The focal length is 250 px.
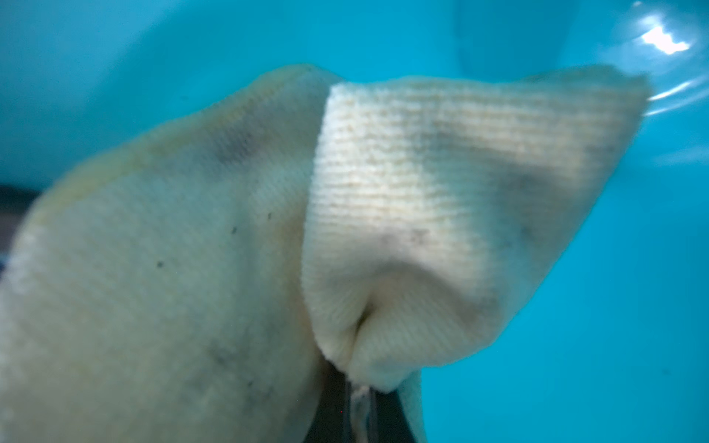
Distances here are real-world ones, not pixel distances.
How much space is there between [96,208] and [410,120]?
76 mm

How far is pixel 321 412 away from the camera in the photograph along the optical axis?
0.228 ft

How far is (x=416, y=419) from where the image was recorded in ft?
0.260

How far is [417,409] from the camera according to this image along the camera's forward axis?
82 millimetres

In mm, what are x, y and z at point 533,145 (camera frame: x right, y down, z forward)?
(40, -16, 56)

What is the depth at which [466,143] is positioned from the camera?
0.057m

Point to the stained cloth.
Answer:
[403, 210]

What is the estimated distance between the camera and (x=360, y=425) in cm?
6.9

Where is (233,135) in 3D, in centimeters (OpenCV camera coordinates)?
(-3.6, -2.3, 7.3)

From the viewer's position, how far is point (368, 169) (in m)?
0.057

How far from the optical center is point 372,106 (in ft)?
0.177

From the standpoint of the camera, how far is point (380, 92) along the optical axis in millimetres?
53
